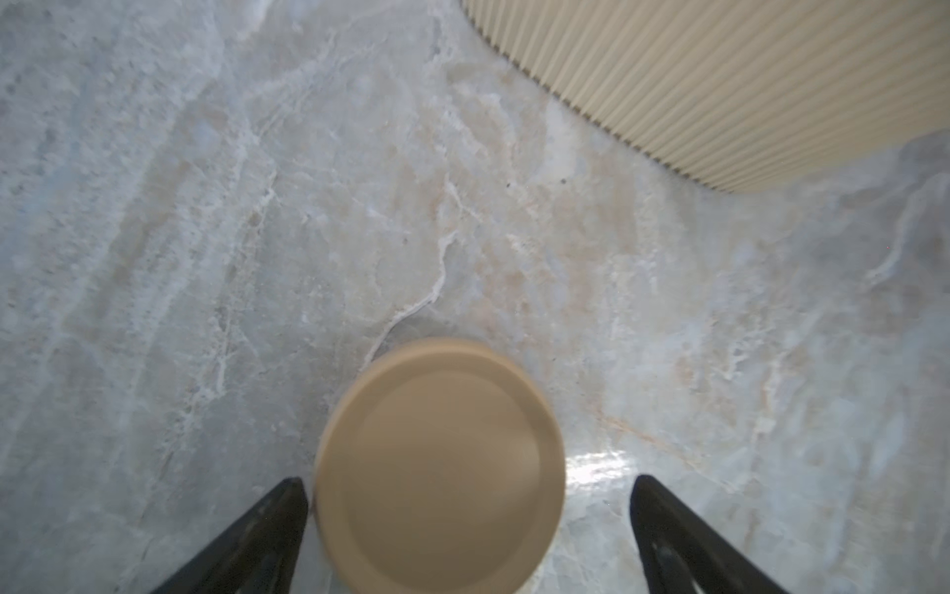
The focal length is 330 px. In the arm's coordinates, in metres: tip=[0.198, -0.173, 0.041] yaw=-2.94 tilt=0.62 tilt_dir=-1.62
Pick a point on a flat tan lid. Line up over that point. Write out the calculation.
Flat tan lid: pixel (443, 452)
Where the gripper would land: (468, 490)
Gap right in the image ≈ -0.008 m
Gap up in the image ≈ 0.011 m
Image right, in the arm's axes = (cos(yaw), sin(yaw)) = (cos(-2.94), sin(-2.94)) = (-0.980, -0.200)
Image up, in the arm's axes = (-sin(yaw), cos(yaw)) = (0.200, -0.980)
Move = gap right × image right + gap up × image up = -0.008 × (-0.980, -0.200) + 0.011 × (0.200, -0.980) = (0.010, -0.009) m
Goal = tip + move = (0.198, -0.173) + (0.010, -0.009) = (0.208, -0.182) m
Length of the move = √(0.010² + (-0.009)²) = 0.013 m
Lined up already (within 0.02 m)? 0.013 < 0.02, so yes
